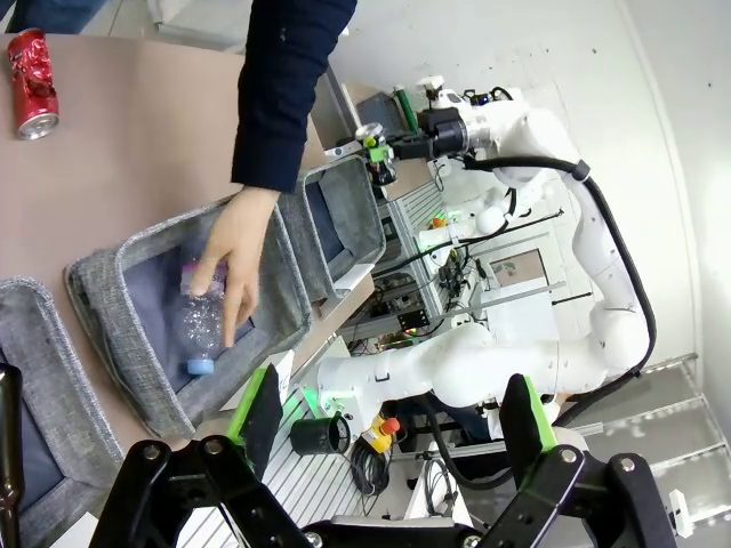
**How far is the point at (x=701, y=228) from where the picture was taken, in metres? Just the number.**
2.031

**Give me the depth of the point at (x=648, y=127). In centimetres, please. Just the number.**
205.7

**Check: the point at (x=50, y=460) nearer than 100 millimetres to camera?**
No.

